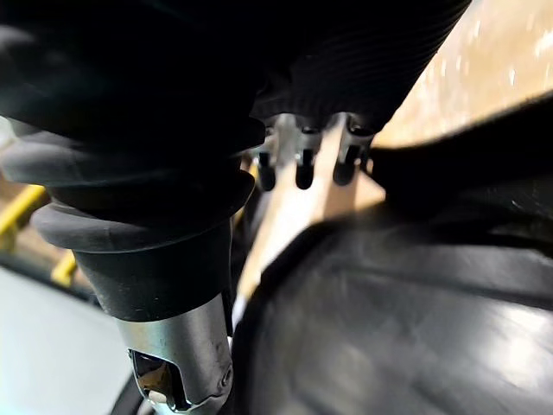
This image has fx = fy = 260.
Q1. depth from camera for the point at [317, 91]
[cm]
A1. 8.5 cm

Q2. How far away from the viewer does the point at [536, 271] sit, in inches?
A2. 4.0 in

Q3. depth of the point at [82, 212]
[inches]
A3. 2.2 in

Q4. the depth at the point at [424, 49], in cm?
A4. 6.9 cm

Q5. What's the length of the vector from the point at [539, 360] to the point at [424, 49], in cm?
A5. 11.1 cm

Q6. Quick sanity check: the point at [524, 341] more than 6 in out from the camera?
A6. no

